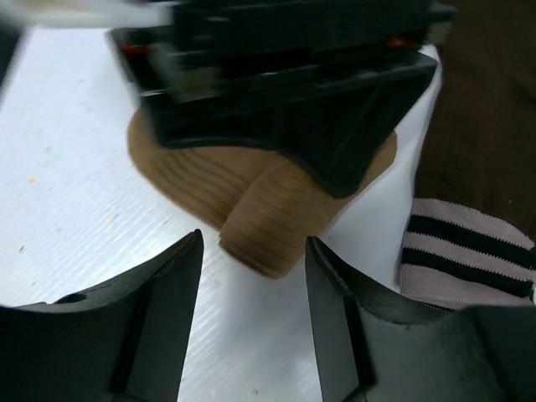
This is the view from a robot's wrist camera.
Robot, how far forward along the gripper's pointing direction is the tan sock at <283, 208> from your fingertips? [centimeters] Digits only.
1.8
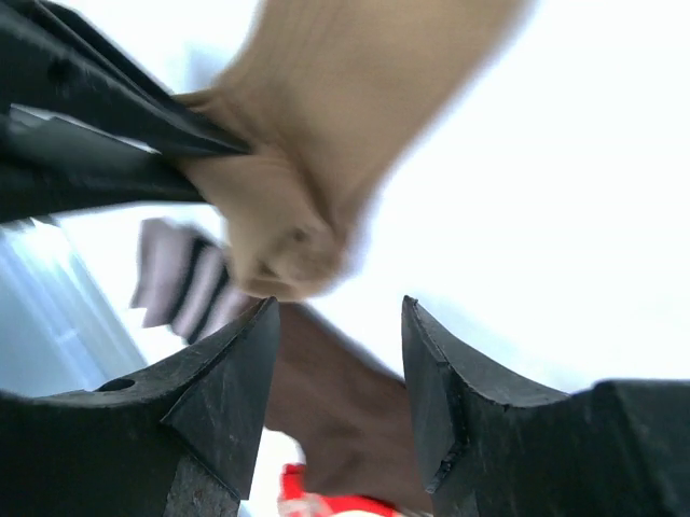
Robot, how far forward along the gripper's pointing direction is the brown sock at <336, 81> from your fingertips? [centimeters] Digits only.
6.5
